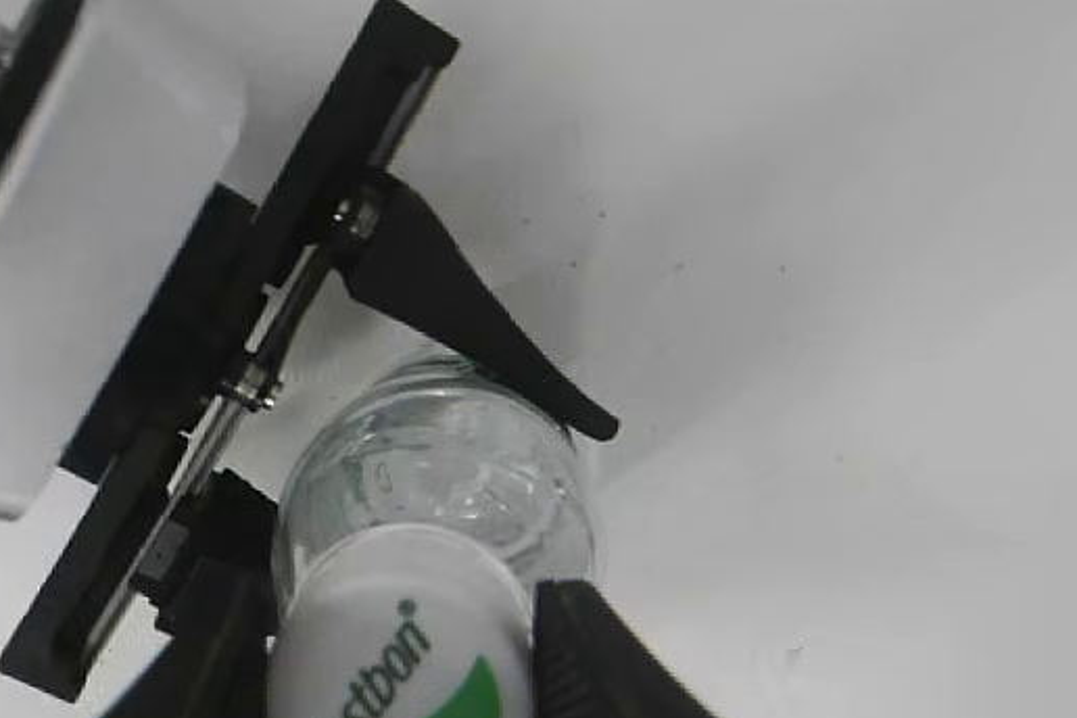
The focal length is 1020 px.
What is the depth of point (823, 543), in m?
0.28
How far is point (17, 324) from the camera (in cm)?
12.7
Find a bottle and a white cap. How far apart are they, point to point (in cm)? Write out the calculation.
Bottle: pixel (435, 501), depth ≈ 16.2 cm
White cap: pixel (401, 696), depth ≈ 11.2 cm
Gap across the image ≈ 1.9 cm
Depth gap = 16.2 - 11.2 = 5.0 cm
Distance = √(gap across the image² + depth gap²) = √(1.9² + 5.0²) = 5.3 cm
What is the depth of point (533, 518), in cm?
16.8
